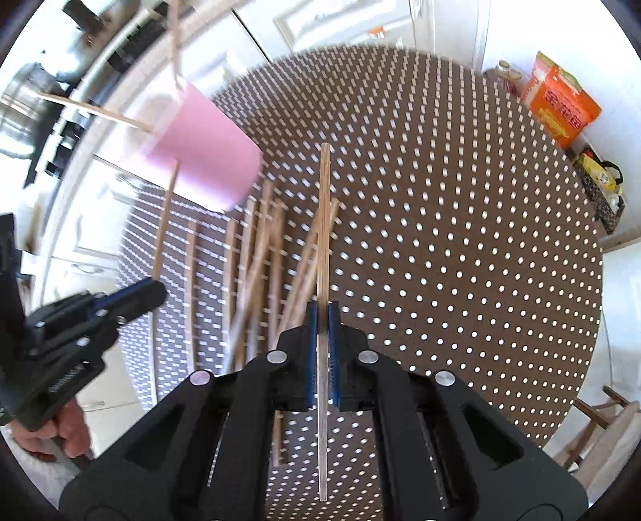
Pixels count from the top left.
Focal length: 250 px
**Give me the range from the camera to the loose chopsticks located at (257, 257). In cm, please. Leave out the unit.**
18.2

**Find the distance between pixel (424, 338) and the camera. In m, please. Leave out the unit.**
0.141

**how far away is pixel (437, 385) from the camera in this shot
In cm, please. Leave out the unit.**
6.1

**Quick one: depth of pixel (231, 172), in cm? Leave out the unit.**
17.1

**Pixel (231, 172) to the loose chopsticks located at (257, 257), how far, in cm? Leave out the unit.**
6.8

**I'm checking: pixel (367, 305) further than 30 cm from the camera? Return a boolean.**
false

